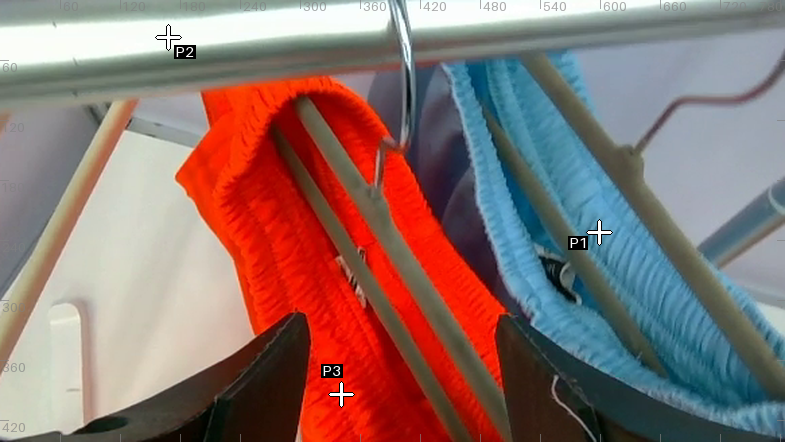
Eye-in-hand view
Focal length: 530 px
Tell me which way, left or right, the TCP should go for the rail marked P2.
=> Left, that's it.
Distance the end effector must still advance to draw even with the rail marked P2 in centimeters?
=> The rail marked P2: 1.4 cm.
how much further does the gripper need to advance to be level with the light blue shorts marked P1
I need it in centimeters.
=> Around 9.8 cm forward.
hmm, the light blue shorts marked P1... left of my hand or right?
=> Right!
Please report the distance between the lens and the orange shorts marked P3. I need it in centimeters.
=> I'd say 23.4 cm.
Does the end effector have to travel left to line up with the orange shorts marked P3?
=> Yes
